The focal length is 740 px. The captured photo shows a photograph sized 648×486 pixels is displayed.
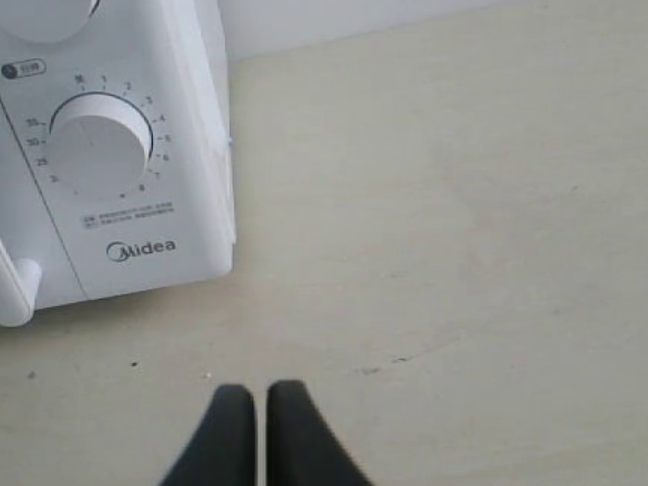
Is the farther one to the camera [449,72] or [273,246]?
[449,72]

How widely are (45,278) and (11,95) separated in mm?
104

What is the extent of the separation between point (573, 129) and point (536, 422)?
0.24 meters

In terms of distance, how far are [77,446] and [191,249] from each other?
0.11m

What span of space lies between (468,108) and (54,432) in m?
0.35

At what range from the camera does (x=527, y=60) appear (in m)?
0.57

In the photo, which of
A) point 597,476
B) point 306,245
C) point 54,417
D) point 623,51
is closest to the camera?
point 597,476

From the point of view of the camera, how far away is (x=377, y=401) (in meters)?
0.34

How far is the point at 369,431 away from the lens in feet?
1.06

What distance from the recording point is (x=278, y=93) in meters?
0.60

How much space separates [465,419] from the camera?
0.32 m

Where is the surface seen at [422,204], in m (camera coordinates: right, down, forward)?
(0.058, -0.023, 0.447)

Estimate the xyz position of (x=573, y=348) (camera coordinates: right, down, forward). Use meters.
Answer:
(0.111, 0.047, 0.344)

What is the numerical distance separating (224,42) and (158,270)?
30.2 cm

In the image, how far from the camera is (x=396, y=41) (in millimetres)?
641

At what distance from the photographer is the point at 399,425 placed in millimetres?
323

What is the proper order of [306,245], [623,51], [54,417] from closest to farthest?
1. [54,417]
2. [306,245]
3. [623,51]

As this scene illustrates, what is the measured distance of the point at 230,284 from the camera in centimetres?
41.5

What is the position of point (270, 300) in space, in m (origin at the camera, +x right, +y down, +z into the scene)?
(-0.029, 0.031, 0.399)

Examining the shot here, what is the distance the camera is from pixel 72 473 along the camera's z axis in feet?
1.07

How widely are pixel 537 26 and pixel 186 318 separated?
398 millimetres

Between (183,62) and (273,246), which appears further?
(273,246)

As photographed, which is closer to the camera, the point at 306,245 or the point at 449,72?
the point at 306,245
